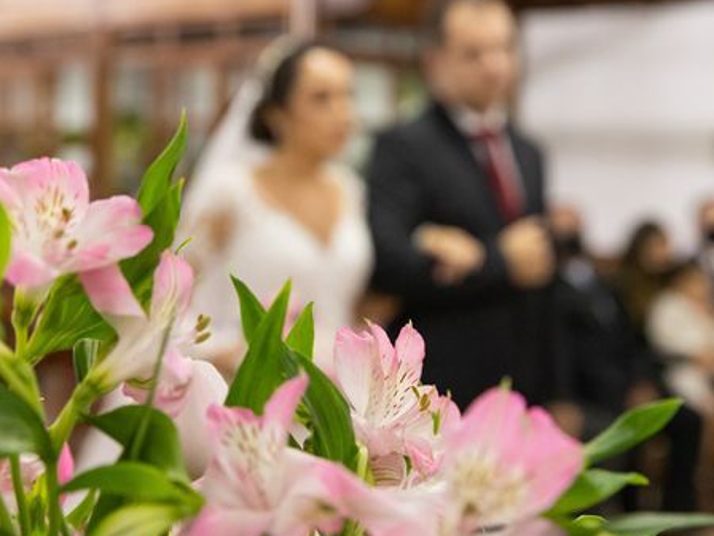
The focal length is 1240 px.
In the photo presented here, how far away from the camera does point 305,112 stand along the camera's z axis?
252 centimetres

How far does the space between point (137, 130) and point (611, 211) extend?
3478 millimetres

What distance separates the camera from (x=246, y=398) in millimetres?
454

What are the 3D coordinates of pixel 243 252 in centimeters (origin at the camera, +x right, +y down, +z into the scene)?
(-24, -3, 257)

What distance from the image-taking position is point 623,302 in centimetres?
490

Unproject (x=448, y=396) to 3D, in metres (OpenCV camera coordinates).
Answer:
(0.04, 0.05, 0.53)

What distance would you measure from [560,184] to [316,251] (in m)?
6.77

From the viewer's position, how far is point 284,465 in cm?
38

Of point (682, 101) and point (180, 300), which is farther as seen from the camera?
point (682, 101)

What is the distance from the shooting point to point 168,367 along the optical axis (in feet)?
1.40

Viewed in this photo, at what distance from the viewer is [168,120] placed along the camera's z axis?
26.3ft

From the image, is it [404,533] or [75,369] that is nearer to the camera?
[404,533]

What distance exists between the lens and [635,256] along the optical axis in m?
4.99

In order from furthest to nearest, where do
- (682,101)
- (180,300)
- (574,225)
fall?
(682,101) > (574,225) > (180,300)

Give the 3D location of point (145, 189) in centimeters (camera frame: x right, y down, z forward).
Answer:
(-8, -3, 45)

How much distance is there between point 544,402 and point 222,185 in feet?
2.98

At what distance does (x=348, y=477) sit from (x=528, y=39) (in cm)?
919

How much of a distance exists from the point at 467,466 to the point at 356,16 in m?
7.58

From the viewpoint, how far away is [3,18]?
9228mm

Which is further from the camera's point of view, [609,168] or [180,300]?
[609,168]

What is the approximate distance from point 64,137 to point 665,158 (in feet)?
14.1

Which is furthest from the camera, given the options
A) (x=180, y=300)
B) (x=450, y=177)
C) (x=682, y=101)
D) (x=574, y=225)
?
(x=682, y=101)

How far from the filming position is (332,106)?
8.21ft
